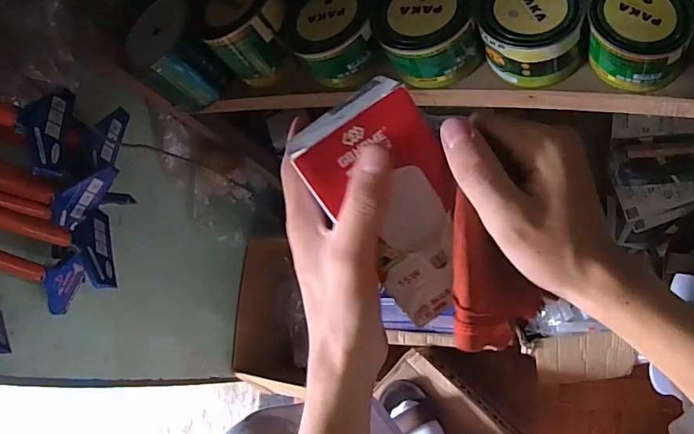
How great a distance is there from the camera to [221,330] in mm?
870

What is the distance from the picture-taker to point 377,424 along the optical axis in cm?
54.7

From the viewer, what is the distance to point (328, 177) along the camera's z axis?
25.5 cm

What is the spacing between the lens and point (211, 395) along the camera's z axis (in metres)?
1.210

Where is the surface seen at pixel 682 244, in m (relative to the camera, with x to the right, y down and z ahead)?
(0.493, 0.042, 0.597)

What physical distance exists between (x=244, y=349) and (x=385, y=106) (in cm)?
74.6

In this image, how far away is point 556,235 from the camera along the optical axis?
0.739ft

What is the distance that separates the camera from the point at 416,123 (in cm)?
24.9

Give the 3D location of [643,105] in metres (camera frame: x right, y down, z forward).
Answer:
(0.294, -0.118, 0.417)

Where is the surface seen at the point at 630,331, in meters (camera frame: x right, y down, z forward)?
(0.148, 0.062, 0.221)

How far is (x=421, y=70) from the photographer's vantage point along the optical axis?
455mm

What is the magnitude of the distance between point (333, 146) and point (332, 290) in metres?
0.075

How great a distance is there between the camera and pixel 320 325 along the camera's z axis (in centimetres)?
27.0

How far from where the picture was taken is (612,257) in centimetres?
22.9
